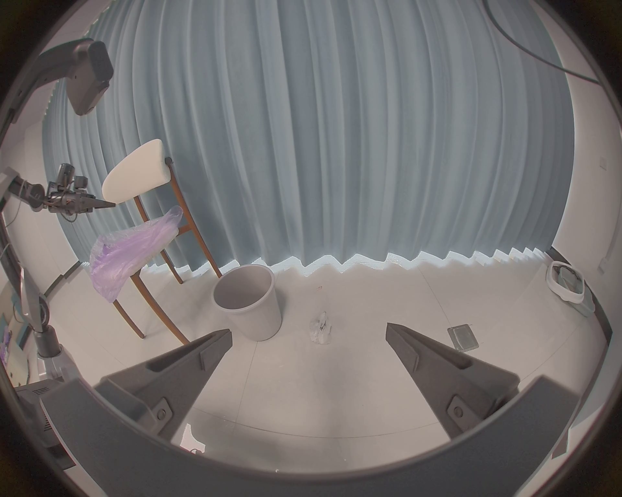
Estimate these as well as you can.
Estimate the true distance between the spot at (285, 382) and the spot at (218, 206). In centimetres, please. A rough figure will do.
Somewhere around 81 cm.
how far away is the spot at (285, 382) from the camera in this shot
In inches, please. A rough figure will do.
About 18 in from the camera.
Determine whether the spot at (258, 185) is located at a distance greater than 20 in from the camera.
Yep
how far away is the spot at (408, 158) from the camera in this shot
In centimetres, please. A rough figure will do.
Looks like 60 cm.
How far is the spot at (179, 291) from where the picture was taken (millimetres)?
778 mm, roughly.
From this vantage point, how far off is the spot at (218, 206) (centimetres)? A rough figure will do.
About 77 cm from the camera.
